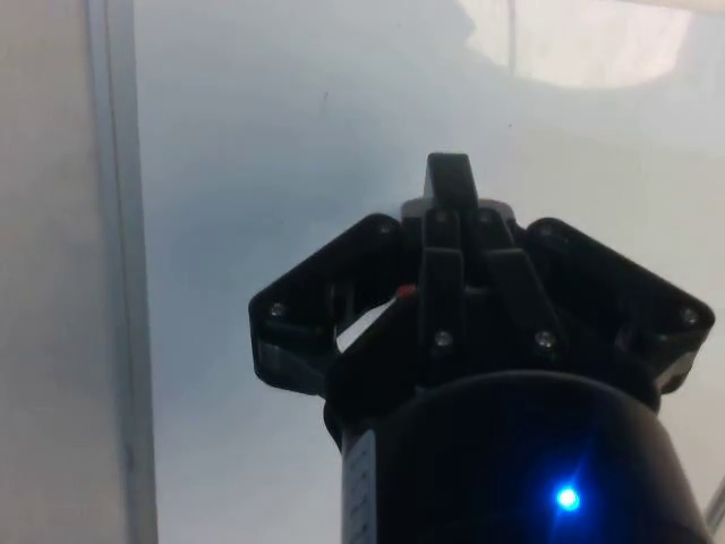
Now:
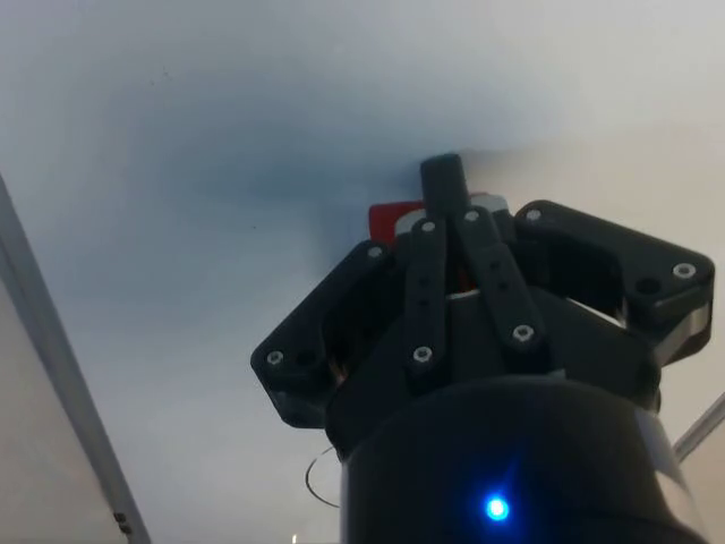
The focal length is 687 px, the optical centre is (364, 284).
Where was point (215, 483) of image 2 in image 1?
out of view
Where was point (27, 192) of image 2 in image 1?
[163, 307]
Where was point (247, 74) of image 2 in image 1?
[336, 226]
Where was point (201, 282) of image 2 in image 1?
[273, 388]
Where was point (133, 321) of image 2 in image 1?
[211, 423]
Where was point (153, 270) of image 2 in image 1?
[238, 376]
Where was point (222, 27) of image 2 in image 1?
[325, 195]
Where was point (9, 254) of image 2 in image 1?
[132, 359]
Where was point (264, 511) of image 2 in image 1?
out of view
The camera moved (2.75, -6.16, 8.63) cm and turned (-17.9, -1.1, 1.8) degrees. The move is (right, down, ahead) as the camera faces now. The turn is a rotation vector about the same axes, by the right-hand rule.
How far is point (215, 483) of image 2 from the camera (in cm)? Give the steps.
Same point in image 1: out of view, so can't triangulate
Depth by eye ~ 46.8 cm
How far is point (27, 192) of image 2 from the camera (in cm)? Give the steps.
Same point in image 1: (163, 307)
Lens distortion: small
With the camera's turn undone = (163, 307) rotated by (17.9, 1.1, -1.8) degrees = (167, 94)
Parallax in x = 167 - 27 = 140 px
Pixels from centre = 167 - 364 = -197 px
Depth = (focal length * move right - pixels from centre * move ahead) / parallax = (687 * 2.75 - (-197) * 8.63) / 140 = (1889.25 - (-1700.11)) / 140 = 3589.36 / 140 = 25.6 cm
